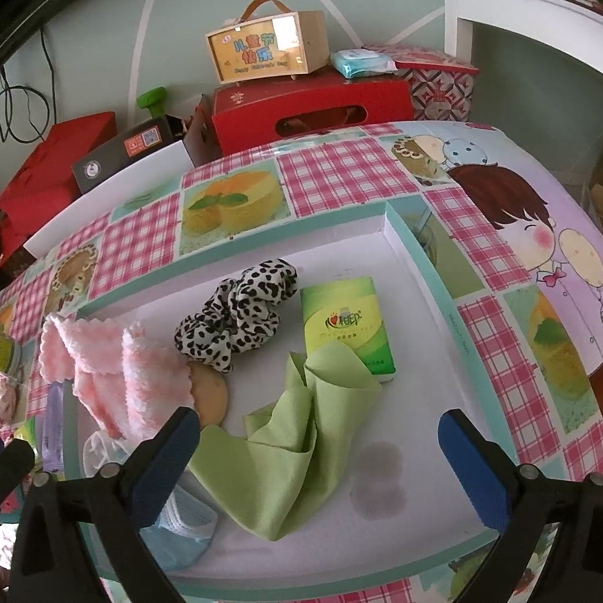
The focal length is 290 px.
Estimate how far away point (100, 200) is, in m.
0.334
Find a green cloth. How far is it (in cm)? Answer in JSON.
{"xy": [307, 440], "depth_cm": 13.5}
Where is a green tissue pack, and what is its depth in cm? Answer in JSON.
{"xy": [349, 323], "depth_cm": 16.1}
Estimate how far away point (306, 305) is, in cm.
17.2
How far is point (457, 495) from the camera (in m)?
0.130
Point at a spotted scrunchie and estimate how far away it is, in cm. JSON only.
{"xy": [237, 319], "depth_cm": 16.0}
